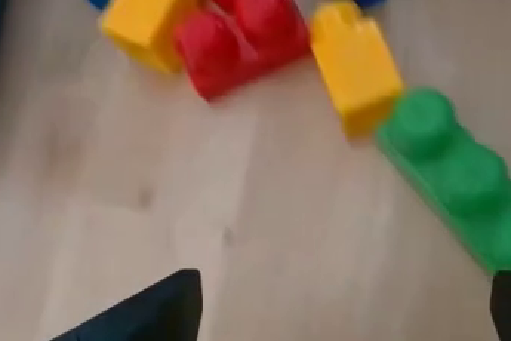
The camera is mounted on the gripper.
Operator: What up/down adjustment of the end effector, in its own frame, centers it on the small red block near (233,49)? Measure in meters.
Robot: 0.052 up
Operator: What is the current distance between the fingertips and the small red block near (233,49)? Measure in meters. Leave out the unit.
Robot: 0.161
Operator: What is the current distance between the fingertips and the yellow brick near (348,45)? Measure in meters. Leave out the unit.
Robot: 0.141
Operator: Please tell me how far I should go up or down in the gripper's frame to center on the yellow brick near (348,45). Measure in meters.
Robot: 0.054 up
